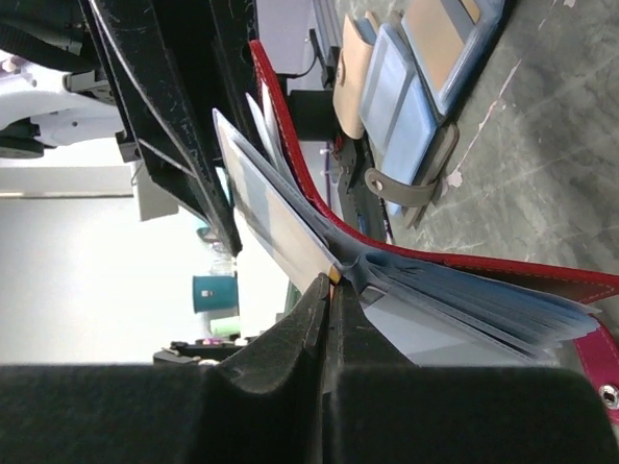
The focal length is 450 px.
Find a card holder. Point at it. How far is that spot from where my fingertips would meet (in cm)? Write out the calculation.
Where the fingertips would meet: at (332, 287), depth ≈ 14.9 cm
Card holder: at (358, 42), depth ≈ 42.7 cm
Ahead = object depth - fingertip depth = 42.7 - 14.9 = 27.8 cm
Right of the fingertips ≈ 1.4 cm
Down from the fingertips ≈ -19.7 cm
Straight-line distance = √(ahead² + right² + down²) = √(27.8² + 1.4² + (-19.7)²) = 34.1 cm
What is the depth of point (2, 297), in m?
2.797
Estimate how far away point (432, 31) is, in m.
0.286
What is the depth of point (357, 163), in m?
0.500
